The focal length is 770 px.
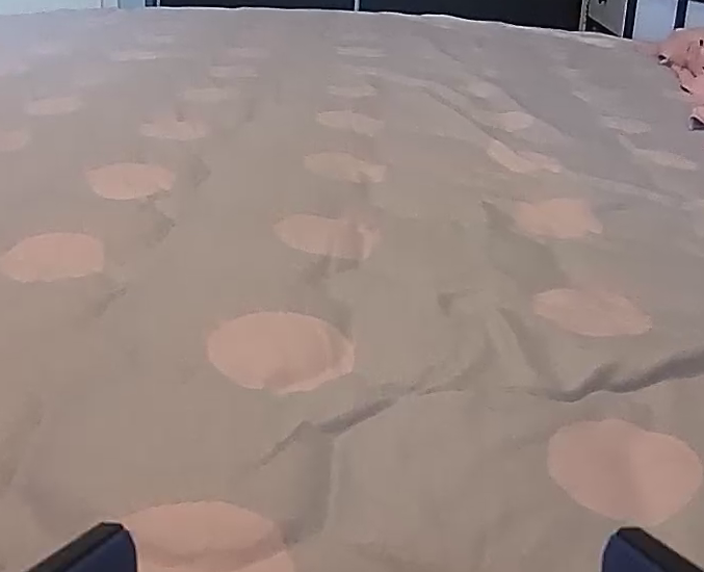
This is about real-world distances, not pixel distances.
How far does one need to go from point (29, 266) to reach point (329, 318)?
7.76 inches

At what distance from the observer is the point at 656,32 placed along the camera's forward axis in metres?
1.75

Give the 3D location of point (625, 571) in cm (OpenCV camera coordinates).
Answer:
(4.4, 4.6, 11.5)

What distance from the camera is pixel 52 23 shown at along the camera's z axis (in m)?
1.47

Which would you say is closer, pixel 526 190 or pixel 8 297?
pixel 8 297

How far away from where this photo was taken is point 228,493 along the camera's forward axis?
295 millimetres

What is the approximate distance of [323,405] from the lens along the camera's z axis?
351 mm

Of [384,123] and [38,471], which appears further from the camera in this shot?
[384,123]

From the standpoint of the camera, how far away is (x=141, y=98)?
0.86m

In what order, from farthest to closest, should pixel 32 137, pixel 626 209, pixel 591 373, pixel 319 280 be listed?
pixel 32 137
pixel 626 209
pixel 319 280
pixel 591 373

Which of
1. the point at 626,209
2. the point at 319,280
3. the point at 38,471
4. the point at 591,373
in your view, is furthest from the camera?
the point at 626,209

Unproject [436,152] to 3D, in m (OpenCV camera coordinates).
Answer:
(0.078, -0.125, 0.719)

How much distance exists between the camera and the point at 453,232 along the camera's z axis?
0.55m

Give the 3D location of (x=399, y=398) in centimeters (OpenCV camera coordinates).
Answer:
(2.2, 5.2, 35.9)

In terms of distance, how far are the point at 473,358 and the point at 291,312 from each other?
10.3 cm

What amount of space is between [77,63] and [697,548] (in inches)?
40.62

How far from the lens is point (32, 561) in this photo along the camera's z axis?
251 mm

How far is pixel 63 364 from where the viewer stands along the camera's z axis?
36.8 cm

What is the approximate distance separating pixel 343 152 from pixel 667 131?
0.44 metres

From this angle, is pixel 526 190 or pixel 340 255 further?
pixel 526 190

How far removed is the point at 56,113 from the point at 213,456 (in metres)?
0.61

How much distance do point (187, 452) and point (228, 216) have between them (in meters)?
0.26

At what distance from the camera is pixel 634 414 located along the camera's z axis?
1.165 ft
